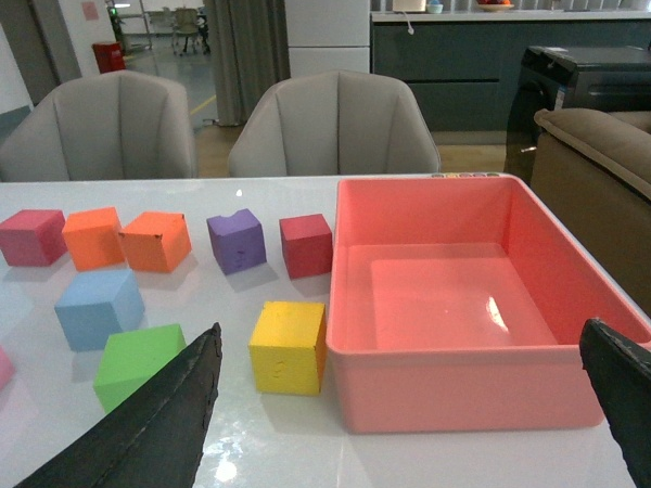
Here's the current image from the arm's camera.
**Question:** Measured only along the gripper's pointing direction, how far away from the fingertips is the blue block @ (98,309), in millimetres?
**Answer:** 260 millimetres

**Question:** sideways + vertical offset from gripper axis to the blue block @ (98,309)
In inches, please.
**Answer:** 10.2 inches to the left, then 8.2 inches down

